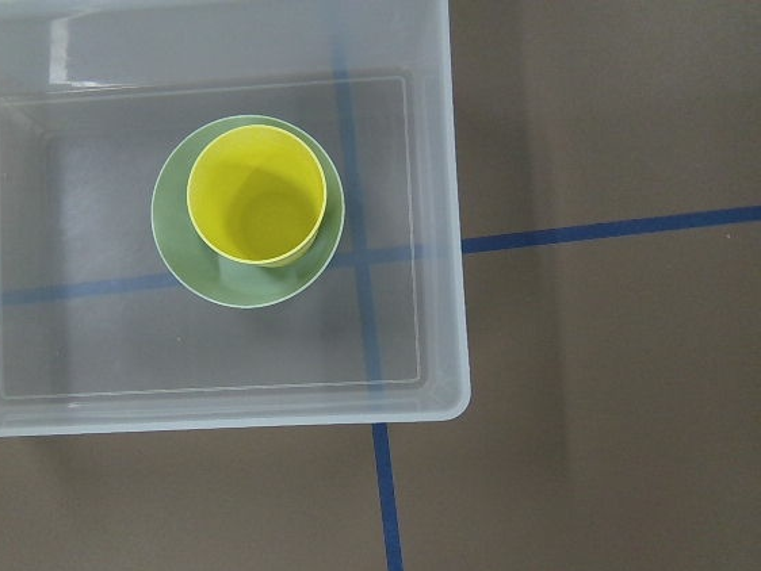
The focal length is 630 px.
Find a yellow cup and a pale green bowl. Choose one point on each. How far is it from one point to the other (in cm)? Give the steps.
Yellow cup: at (257, 194), depth ≈ 41.6 cm
Pale green bowl: at (249, 284), depth ≈ 40.4 cm
Offset in the image plane ≈ 6.1 cm
Depth offset = 41.6 - 40.4 = 1.2 cm
Distance = √(offset in the image plane² + depth offset²) = √(6.1² + 1.2²) = 6.2 cm
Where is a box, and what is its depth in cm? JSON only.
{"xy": [452, 271], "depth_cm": 32.5}
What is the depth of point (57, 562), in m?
0.425
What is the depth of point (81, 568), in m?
0.424
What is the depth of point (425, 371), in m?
0.417
